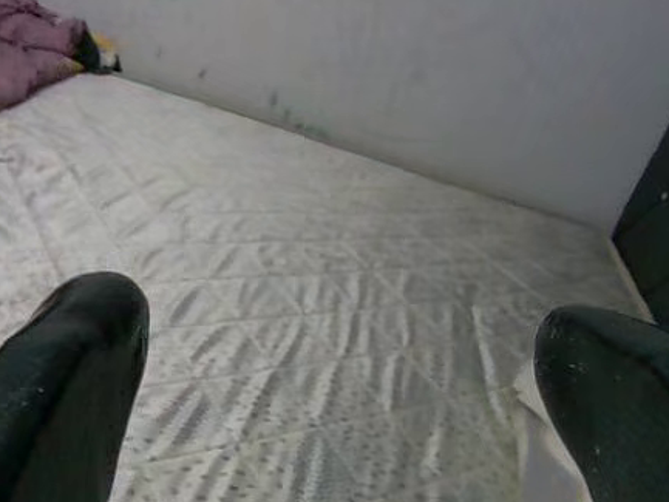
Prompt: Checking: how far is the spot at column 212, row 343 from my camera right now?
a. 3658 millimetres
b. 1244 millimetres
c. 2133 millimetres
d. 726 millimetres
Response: d

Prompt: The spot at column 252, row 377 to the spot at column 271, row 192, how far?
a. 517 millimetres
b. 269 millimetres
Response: a

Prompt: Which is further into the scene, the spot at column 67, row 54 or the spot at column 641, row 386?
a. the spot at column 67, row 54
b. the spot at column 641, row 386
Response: a

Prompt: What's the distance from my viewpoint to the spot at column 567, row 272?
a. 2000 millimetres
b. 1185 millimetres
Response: b

